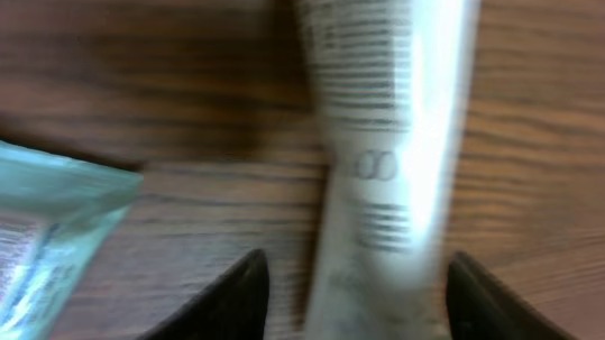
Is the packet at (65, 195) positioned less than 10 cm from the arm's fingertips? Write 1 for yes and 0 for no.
1

